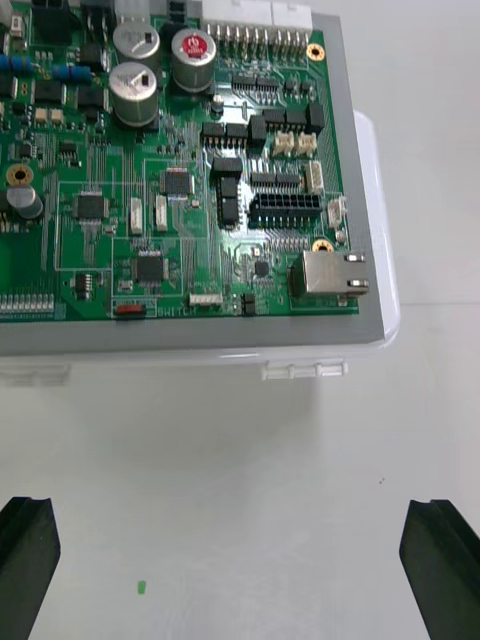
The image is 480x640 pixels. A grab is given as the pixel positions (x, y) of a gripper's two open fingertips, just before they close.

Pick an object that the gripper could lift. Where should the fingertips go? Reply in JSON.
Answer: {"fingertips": [[85, 82], [240, 93]]}

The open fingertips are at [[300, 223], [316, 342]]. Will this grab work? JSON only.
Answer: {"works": true}

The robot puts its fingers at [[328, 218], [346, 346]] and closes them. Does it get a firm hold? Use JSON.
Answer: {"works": true}

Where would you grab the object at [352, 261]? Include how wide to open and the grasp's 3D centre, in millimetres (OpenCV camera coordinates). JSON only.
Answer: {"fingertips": [[320, 233], [329, 329]], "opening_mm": 39, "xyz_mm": [36, -16, 155]}

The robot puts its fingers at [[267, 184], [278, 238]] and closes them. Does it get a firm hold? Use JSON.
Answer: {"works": true}

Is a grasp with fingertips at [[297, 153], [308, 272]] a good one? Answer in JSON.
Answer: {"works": false, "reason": "blocked"}

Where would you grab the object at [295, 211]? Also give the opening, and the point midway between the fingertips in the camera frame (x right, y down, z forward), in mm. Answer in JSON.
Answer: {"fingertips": [[274, 181], [292, 241]], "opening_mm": 27, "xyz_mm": [20, -45, 159]}

